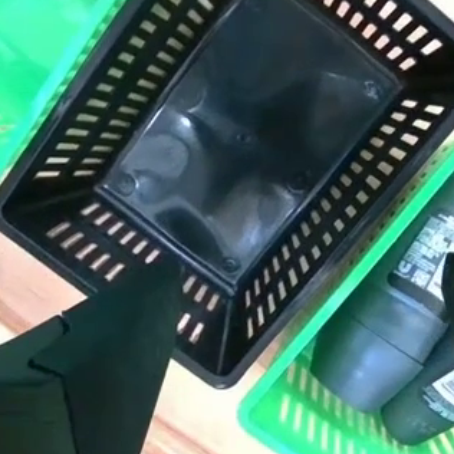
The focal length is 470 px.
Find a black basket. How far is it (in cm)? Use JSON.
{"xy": [273, 89], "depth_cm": 20.9}
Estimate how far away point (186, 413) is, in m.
0.241
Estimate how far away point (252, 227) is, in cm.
22.1
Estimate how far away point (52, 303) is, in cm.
23.3
